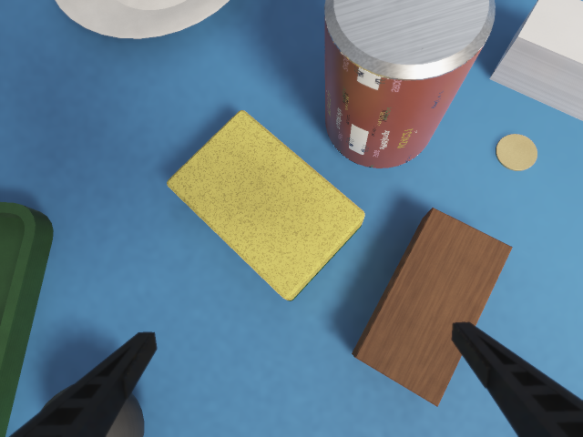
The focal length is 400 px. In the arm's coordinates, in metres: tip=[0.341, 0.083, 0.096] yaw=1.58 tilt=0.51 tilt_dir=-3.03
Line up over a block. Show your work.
Block: at (430, 303)
Where the gripper would land: (314, 329)
Error right in the picture ≈ 0.065 m
Error up in the picture ≈ 0.012 m
Picture right, in the arm's axes = (cos(yaw), sin(yaw)) = (cos(1.58), sin(1.58)) = (-0.009, 1.000)
Picture up, in the arm's axes = (-sin(yaw), cos(yaw)) = (-1.000, -0.009)
Move = error right × picture right + error up × picture up = 0.065 × (-0.009, 1.000) + 0.012 × (-1.000, -0.009) = (-0.013, 0.065) m
New position = tip + move = (0.341, 0.083) + (-0.013, 0.065) = (0.328, 0.148) m
Distance to move = √((-0.013)² + 0.065²) = 0.066 m
Lined up to begin with (within 0.02 m)? 0.066 ≥ 0.02, so no
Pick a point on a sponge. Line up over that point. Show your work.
Sponge: at (267, 204)
Where the gripper would land: (314, 329)
Error right in the picture ≈ -0.024 m
Error up in the picture ≈ 0.074 m
Picture right, in the arm's axes = (cos(yaw), sin(yaw)) = (cos(1.58), sin(1.58)) = (-0.009, 1.000)
Picture up, in the arm's axes = (-sin(yaw), cos(yaw)) = (-1.000, -0.009)
Move = error right × picture right + error up × picture up = -0.024 × (-0.009, 1.000) + 0.074 × (-1.000, -0.009) = (-0.074, -0.025) m
New position = tip + move = (0.341, 0.083) + (-0.074, -0.025) = (0.267, 0.058) m
Distance to move = √((-0.074)² + (-0.025)²) = 0.078 m
Lined up to begin with (within 0.02 m)? 0.078 ≥ 0.02, so no
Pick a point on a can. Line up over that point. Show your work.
Can: at (396, 72)
Where the gripper would land: (314, 329)
Error right in the picture ≈ 0.042 m
Error up in the picture ≈ 0.105 m
Picture right, in the arm's axes = (cos(yaw), sin(yaw)) = (cos(1.58), sin(1.58)) = (-0.009, 1.000)
Picture up, in the arm's axes = (-sin(yaw), cos(yaw)) = (-1.000, -0.009)
Move = error right × picture right + error up × picture up = 0.042 × (-0.009, 1.000) + 0.105 × (-1.000, -0.009) = (-0.105, 0.041) m
New position = tip + move = (0.341, 0.083) + (-0.105, 0.041) = (0.236, 0.124) m
Distance to move = √((-0.105)² + 0.041²) = 0.113 m
Lined up to begin with (within 0.02 m)? 0.113 ≥ 0.02, so no
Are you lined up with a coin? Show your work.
Coin: at (516, 152)
Where the gripper would land: (314, 329)
Error right in the picture ≈ 0.137 m
Error up in the picture ≈ 0.109 m
Picture right, in the arm's axes = (cos(yaw), sin(yaw)) = (cos(1.58), sin(1.58)) = (-0.009, 1.000)
Picture up, in the arm's axes = (-sin(yaw), cos(yaw)) = (-1.000, -0.009)
Move = error right × picture right + error up × picture up = 0.137 × (-0.009, 1.000) + 0.109 × (-1.000, -0.009) = (-0.110, 0.136) m
New position = tip + move = (0.341, 0.083) + (-0.110, 0.136) = (0.231, 0.219) m
Distance to move = √((-0.110)² + 0.136²) = 0.175 m
Lined up (within 0.02 m)? 0.175 ≥ 0.02, so no
